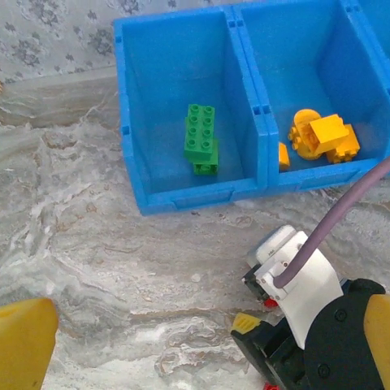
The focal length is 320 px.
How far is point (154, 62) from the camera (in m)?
0.455
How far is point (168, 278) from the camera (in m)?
0.387
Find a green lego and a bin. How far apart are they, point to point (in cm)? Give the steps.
Green lego: at (201, 138), depth: about 36.4 cm
Bin: at (185, 195), depth: about 36.8 cm
Gap across the image: about 6.8 cm
Depth gap = 36.8 - 36.4 = 0.4 cm
Distance = sqrt(gap across the image^2 + depth gap^2) = sqrt(6.8^2 + 0.4^2) = 6.8 cm
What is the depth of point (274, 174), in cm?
36.3
